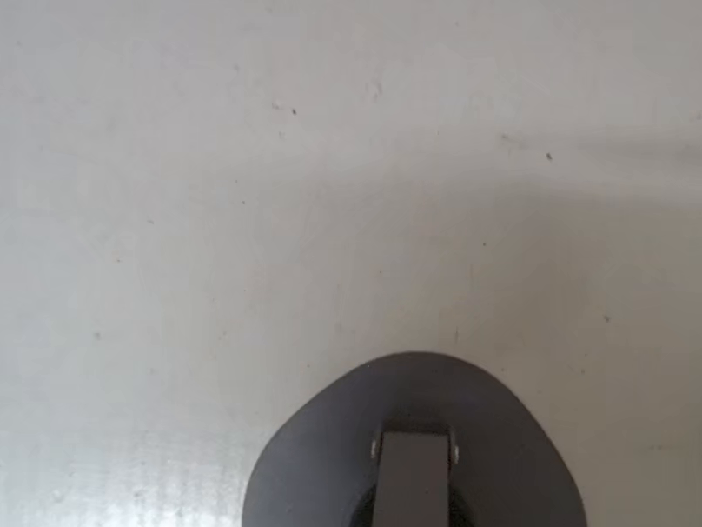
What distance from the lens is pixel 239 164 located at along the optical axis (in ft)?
0.493

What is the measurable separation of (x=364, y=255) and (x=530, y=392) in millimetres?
52

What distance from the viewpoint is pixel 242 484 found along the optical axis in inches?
5.72

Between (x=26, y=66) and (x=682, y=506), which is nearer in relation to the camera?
(x=682, y=506)

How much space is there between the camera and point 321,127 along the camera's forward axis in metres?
0.148

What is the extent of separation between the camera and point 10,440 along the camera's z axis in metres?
0.153

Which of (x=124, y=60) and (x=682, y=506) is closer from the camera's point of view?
(x=682, y=506)

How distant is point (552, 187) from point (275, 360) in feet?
0.258

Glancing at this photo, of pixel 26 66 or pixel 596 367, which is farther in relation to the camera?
pixel 26 66

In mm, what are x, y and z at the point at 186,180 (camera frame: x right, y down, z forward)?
(-40, -18, 152)

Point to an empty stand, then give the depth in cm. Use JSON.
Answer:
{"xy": [315, 515], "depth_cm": 14.2}

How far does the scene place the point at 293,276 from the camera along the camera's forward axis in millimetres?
147

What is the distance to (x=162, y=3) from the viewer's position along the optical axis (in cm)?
15.5

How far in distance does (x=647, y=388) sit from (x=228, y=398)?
0.340ft

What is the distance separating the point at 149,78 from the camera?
0.505 feet

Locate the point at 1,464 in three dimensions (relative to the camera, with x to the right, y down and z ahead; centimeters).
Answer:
(-9.0, 4.9, 15.3)

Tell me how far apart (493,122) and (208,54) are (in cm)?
7.1

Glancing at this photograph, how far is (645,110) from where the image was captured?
5.50 inches
